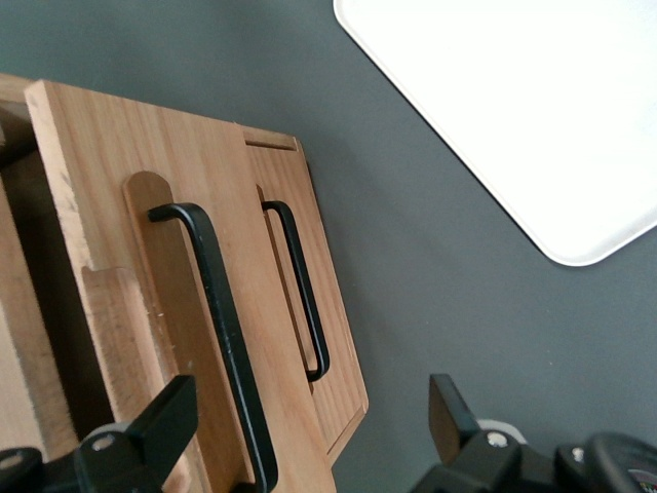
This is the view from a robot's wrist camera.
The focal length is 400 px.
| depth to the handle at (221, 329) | 19.9 centimeters |
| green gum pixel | not in this picture |
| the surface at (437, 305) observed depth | 44.0 centimeters |
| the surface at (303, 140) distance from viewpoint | 47.3 centimeters |
